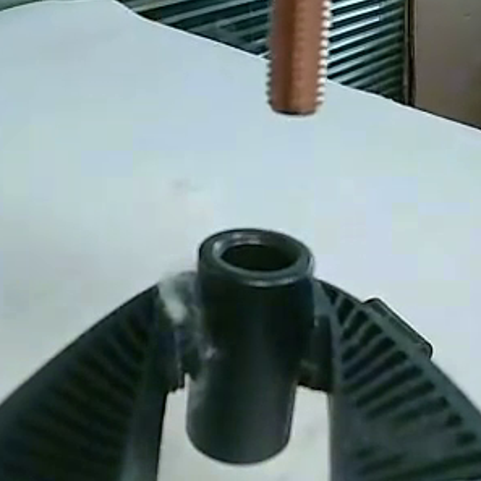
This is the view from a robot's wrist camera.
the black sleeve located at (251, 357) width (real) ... 0.8 inches.
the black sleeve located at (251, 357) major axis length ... 1.6 inches.
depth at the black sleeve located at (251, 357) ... 4.5 inches.
